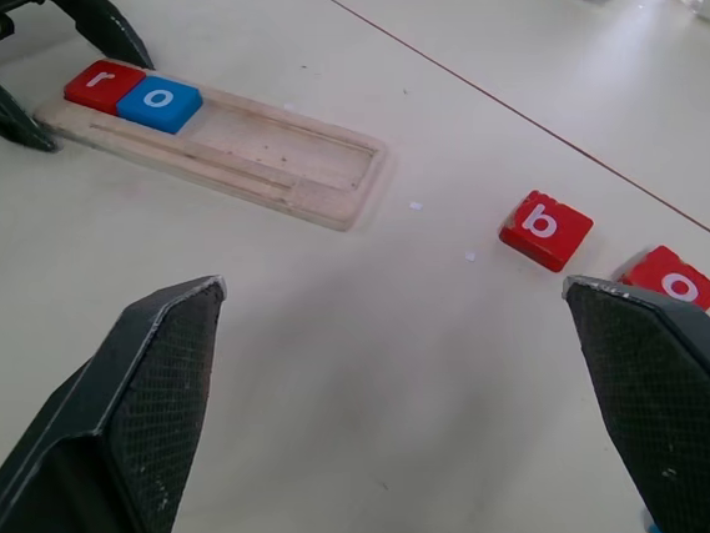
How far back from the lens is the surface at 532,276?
8.4 inches.
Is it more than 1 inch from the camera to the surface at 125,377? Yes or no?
Yes.
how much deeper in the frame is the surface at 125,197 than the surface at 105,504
6.4 inches.
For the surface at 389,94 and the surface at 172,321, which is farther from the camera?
The surface at 389,94.
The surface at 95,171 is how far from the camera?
9.1 inches.
